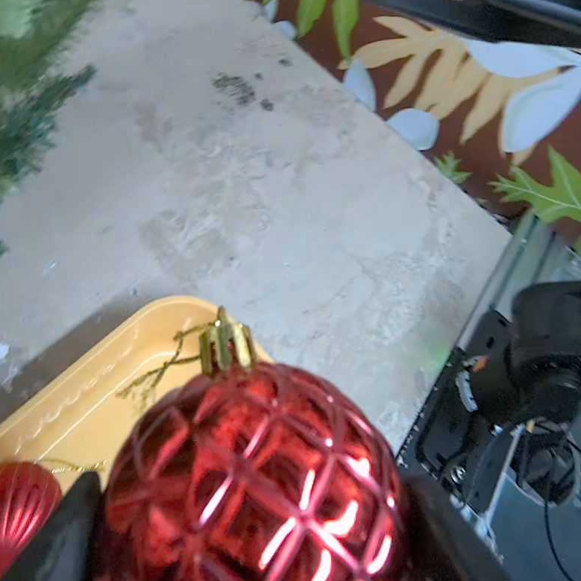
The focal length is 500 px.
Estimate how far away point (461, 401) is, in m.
0.474
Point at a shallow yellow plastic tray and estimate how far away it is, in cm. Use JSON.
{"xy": [76, 423], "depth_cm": 35.9}
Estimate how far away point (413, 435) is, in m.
0.448
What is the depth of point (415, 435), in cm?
44.8
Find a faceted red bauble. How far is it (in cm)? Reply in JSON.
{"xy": [250, 550], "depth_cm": 6.7}
